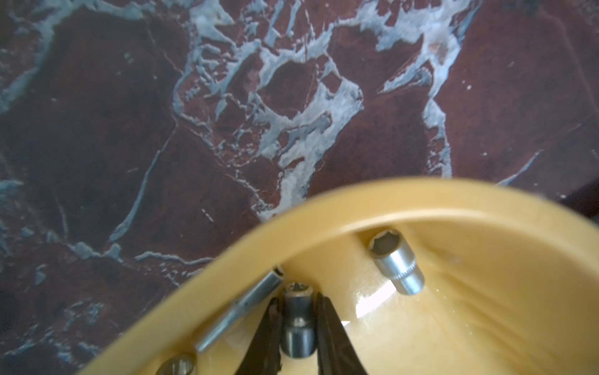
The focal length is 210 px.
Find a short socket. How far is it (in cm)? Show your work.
Pixel: (397, 266)
Opposite edges: (382, 273), (414, 253)
Apparent size = √((414 − 382)² + (273 − 253)²) = 38 px
True size ≈ 1.5 cm
Depth = focal length × true size ÷ apparent size = 210 × 1.5 ÷ 38 = 8.3 cm
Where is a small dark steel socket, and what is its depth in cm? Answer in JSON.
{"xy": [297, 325], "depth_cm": 8.4}
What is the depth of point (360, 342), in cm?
9.9
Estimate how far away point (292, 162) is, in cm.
9.6
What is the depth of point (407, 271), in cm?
8.3
